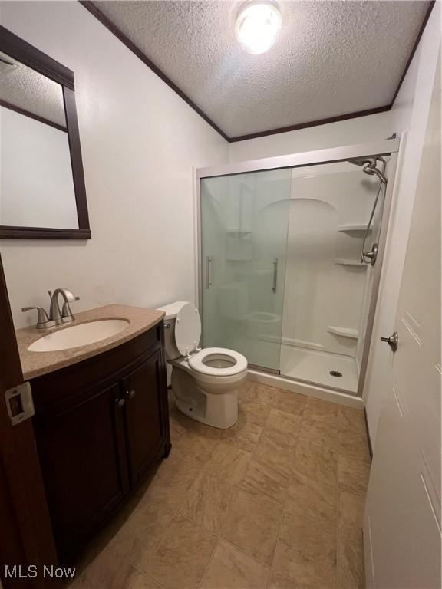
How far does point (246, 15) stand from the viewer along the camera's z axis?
117cm

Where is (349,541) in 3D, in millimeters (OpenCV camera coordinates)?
(576, 1110, 1037)

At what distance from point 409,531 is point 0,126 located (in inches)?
74.1

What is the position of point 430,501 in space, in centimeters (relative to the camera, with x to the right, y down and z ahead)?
(44, 43, 48)

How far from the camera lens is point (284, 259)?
7.14 ft

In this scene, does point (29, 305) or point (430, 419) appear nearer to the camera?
point (430, 419)

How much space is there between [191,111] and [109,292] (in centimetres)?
169

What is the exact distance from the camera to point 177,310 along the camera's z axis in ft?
5.50

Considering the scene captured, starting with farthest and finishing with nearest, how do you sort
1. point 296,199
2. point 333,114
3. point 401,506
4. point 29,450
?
point 296,199 → point 333,114 → point 401,506 → point 29,450

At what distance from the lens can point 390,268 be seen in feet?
4.91

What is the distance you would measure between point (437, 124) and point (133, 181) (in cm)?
149

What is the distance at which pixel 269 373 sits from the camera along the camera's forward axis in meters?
2.24

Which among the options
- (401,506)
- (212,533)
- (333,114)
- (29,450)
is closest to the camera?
(29,450)

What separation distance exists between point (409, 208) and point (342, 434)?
1490 mm

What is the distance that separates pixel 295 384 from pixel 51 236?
6.81 ft

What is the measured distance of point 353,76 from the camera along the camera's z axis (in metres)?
1.64

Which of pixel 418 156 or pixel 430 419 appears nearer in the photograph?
pixel 430 419

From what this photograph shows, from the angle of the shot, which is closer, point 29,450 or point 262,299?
point 29,450

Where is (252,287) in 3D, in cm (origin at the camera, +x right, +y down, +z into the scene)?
(32, -7, 233)

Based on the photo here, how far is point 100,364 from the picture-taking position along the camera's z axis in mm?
885

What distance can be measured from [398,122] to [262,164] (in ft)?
3.18

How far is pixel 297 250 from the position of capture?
2.69 m

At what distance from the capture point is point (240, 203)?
87.7 inches
